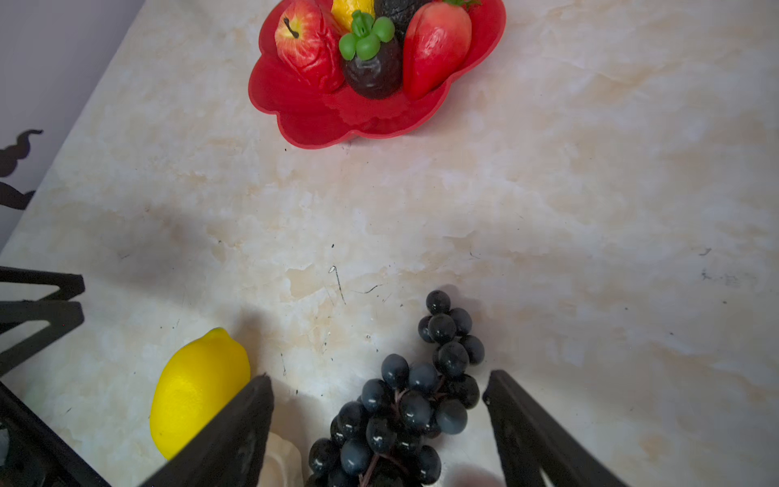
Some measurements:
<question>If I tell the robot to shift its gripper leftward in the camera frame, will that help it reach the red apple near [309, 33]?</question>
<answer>yes</answer>
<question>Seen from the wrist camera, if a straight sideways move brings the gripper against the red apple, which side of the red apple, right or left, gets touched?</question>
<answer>right</answer>
